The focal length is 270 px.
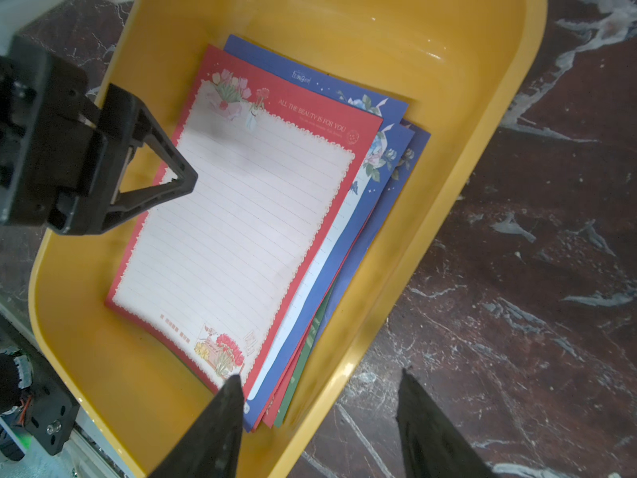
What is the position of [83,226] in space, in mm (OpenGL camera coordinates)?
(-106, 5, -121)

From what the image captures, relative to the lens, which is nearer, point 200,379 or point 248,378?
point 248,378

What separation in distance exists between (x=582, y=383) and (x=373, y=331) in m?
0.14

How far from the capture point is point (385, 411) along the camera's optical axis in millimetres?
201

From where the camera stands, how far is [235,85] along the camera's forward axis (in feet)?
0.76

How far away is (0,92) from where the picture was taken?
101 mm

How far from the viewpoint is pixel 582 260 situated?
0.17m

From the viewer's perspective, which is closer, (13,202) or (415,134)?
(13,202)

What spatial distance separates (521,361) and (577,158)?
0.409 feet

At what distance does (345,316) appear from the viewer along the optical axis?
0.20 m

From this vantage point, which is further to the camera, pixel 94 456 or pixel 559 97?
pixel 94 456

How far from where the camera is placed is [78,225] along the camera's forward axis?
11.8cm

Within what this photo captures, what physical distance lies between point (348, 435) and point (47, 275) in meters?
0.27

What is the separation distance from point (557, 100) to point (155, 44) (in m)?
0.29

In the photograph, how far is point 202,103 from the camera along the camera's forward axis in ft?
0.79

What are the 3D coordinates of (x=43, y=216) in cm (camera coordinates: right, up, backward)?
(-11.3, 0.9, -10.9)

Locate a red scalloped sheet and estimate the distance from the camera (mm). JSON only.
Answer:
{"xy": [241, 224], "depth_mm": 229}

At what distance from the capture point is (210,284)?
0.783 ft
